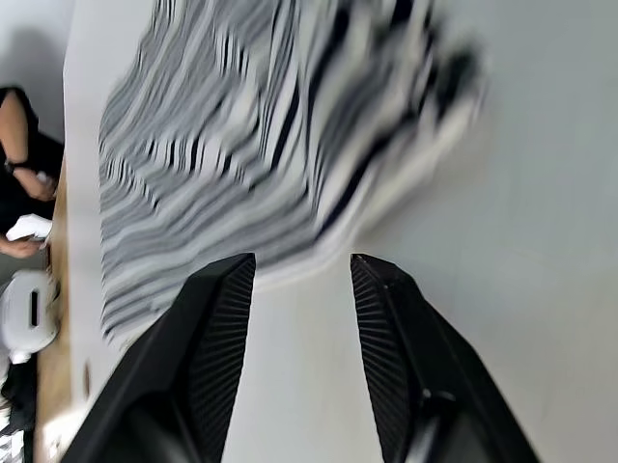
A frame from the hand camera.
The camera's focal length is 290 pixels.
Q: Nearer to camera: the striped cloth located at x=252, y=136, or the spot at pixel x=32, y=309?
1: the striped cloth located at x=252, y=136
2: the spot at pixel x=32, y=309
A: 1
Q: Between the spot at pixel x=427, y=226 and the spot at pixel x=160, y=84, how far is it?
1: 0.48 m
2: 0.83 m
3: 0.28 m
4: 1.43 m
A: 3
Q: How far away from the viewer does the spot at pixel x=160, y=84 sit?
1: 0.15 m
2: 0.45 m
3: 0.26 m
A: 3
